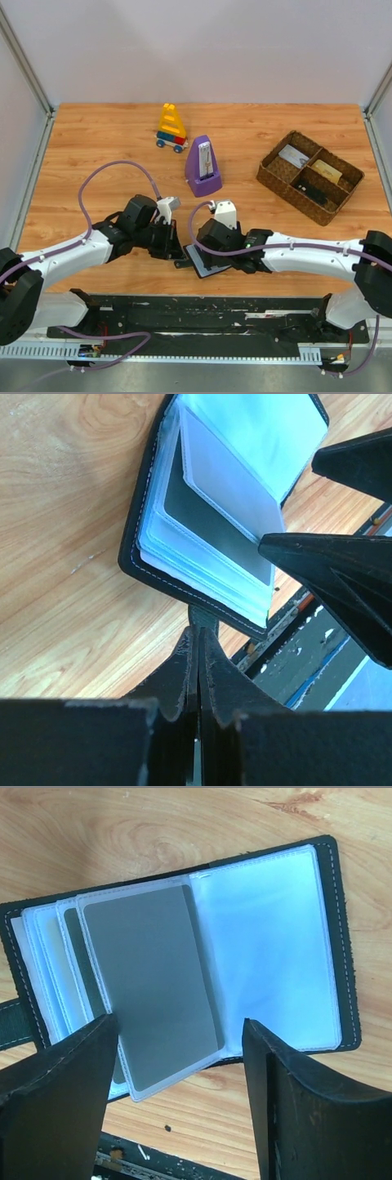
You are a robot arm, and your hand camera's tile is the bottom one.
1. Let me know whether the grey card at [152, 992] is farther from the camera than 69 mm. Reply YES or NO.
YES
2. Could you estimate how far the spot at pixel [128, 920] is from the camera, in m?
Estimated at 0.145 m.
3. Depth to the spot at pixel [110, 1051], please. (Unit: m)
It's 0.138 m away.
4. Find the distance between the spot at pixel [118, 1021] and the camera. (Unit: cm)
That's 14.6 cm.
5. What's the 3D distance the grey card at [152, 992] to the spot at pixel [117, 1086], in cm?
~4.6 cm
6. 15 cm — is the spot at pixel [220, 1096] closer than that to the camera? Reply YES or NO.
NO
